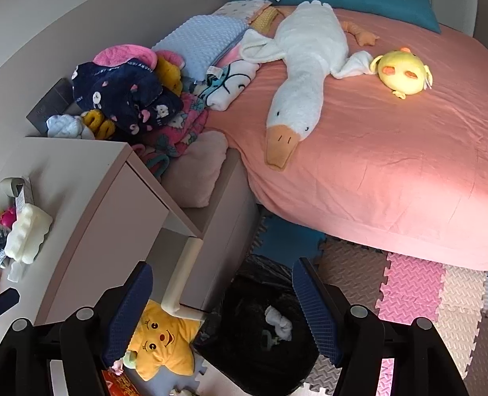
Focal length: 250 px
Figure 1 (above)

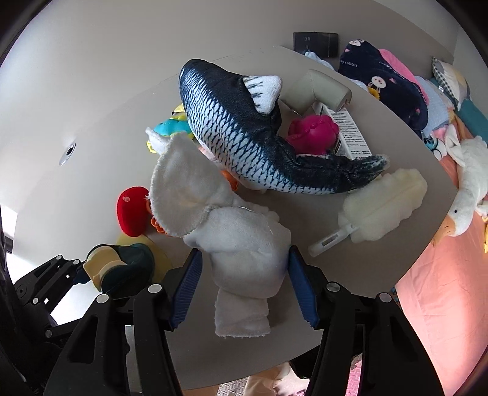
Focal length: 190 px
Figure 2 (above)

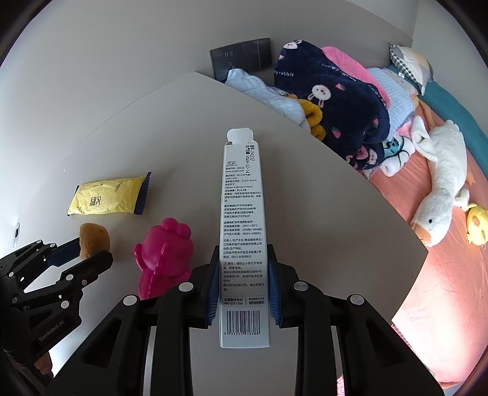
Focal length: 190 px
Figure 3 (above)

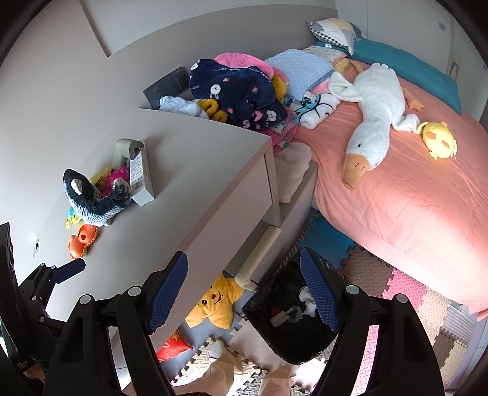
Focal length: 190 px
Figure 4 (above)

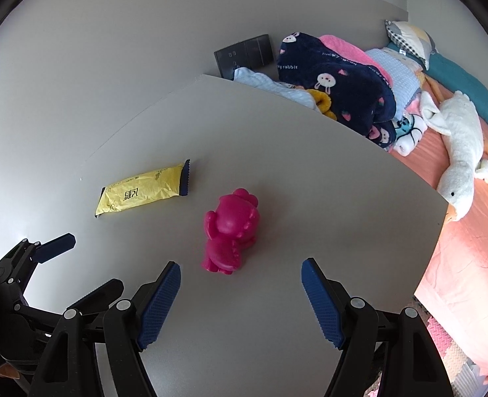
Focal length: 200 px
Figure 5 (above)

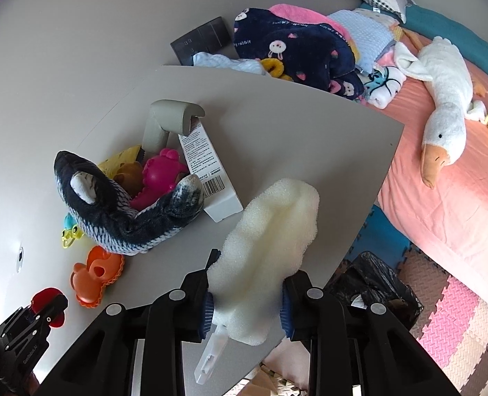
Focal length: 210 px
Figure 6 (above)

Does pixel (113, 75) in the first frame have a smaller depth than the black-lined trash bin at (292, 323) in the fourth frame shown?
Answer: Yes
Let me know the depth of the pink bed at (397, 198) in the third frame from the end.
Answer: Approximately 18.5 inches
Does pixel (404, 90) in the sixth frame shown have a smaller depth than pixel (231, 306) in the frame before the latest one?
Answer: No
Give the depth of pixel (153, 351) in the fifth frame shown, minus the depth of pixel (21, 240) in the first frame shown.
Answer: -3.2 inches
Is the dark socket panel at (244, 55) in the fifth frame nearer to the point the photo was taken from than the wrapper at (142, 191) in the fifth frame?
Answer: No
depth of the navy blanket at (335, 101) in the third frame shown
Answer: Approximately 11.1 inches
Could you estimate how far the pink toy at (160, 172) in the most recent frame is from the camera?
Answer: Approximately 6.7 inches
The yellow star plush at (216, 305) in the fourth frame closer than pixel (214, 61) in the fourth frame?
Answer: No
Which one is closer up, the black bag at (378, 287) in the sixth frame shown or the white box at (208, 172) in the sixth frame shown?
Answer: The white box
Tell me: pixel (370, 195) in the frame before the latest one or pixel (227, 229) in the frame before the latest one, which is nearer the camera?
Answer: Pixel (227, 229) in the frame before the latest one
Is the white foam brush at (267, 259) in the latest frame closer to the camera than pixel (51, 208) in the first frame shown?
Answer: Yes
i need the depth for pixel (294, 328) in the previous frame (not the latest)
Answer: Approximately 5.0 inches
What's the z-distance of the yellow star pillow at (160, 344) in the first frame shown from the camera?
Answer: Approximately 28.7 inches
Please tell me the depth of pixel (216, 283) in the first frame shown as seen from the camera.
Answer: Approximately 28.7 inches
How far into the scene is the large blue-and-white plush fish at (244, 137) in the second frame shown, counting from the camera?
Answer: Approximately 4.5 inches
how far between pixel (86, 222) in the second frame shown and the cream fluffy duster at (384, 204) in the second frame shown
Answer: Approximately 12.4 inches
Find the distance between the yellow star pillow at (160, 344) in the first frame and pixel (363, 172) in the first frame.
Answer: Approximately 33.8 inches
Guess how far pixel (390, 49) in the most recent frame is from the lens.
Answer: Approximately 19.6 inches
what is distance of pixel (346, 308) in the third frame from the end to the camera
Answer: Approximately 2.5 inches
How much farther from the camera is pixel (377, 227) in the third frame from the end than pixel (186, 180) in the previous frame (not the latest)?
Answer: 15.4 inches
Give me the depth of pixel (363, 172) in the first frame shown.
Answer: Approximately 23.1 inches
